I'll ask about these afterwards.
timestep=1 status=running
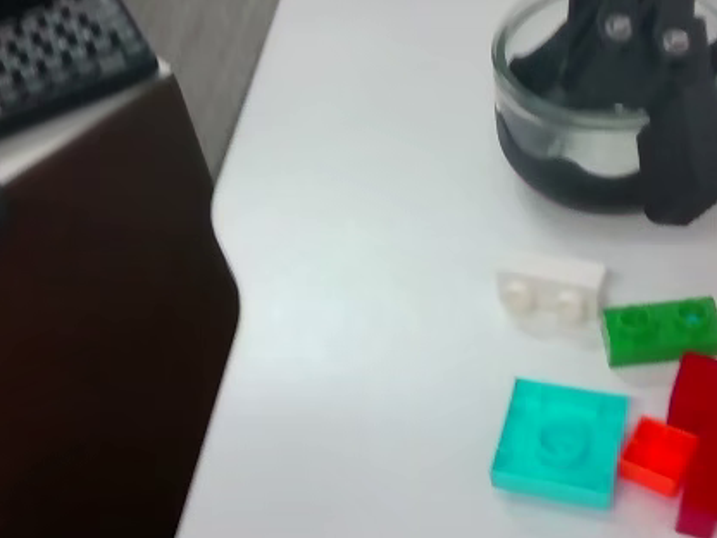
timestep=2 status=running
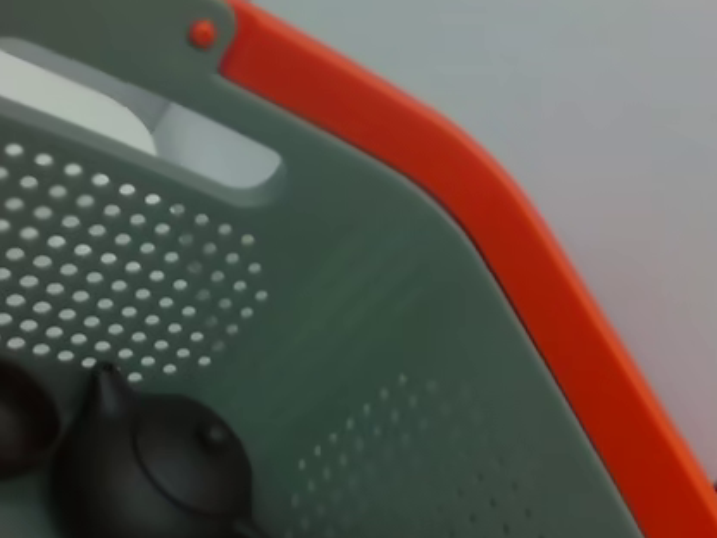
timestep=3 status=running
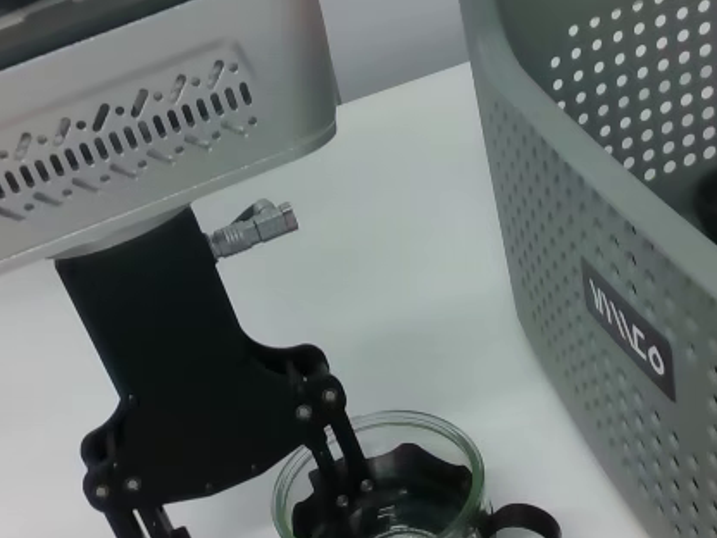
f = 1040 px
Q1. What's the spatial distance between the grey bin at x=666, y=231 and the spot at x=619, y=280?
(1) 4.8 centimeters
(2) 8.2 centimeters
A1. (1) 4.8 centimeters

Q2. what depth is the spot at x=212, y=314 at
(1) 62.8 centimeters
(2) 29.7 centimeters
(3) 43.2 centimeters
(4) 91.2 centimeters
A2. (2) 29.7 centimeters

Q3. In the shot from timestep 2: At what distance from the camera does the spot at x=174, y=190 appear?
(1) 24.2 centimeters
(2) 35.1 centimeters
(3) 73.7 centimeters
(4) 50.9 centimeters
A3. (2) 35.1 centimeters

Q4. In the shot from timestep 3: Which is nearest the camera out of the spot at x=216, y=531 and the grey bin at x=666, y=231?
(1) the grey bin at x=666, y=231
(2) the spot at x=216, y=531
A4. (1) the grey bin at x=666, y=231

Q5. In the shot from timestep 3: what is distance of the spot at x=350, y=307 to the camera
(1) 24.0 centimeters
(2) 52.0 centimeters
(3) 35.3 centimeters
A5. (2) 52.0 centimeters

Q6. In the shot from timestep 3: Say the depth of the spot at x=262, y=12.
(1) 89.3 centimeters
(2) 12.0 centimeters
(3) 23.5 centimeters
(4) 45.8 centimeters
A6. (3) 23.5 centimeters

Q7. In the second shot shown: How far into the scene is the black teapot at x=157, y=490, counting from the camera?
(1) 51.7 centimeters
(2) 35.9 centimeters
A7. (2) 35.9 centimeters

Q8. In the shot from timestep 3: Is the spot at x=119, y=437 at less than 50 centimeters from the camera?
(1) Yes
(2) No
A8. (1) Yes

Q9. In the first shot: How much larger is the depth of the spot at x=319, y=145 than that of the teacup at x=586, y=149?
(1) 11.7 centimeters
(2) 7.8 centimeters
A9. (2) 7.8 centimeters

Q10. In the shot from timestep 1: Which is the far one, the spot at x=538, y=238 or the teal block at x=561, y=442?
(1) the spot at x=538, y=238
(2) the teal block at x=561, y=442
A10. (1) the spot at x=538, y=238

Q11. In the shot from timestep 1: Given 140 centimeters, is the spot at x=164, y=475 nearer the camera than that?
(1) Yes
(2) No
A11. (1) Yes

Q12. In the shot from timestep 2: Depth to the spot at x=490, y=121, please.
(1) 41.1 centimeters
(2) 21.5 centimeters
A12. (1) 41.1 centimeters

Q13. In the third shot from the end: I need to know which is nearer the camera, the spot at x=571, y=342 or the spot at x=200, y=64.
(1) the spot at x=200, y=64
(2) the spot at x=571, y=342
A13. (2) the spot at x=571, y=342

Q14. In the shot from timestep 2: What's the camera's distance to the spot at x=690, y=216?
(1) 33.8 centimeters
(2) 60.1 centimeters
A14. (1) 33.8 centimeters

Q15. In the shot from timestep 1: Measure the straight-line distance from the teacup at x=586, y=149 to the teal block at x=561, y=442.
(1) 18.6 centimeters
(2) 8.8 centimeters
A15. (2) 8.8 centimeters

